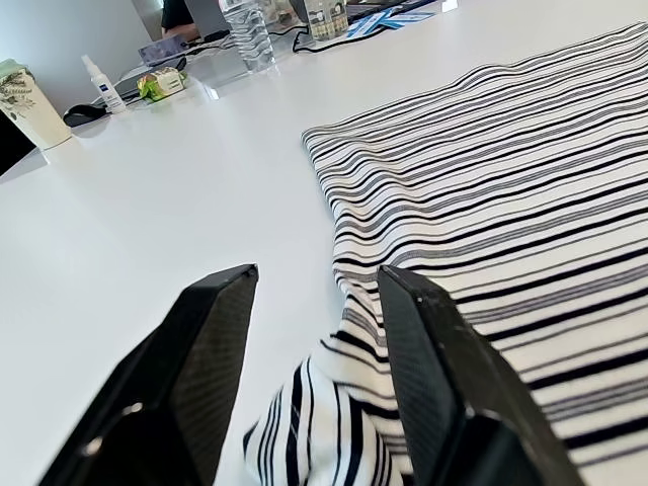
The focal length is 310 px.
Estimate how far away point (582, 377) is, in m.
0.111
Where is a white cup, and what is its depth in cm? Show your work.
Position in the image: (26, 100)
Opposite edges: (9, 118), (44, 94)
Size in the image = sqrt((44 - 9)^2 + (118 - 94)^2) = 42 px
Real size: about 8.1 cm
Depth = focal length * real size / size in the image = 310 * 8.1 / 42 = 59.8 cm
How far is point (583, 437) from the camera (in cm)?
9.8
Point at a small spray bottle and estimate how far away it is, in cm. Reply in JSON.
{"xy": [101, 86], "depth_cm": 70.1}
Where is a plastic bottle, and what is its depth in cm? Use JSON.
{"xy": [248, 34], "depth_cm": 58.0}
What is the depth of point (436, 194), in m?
0.205
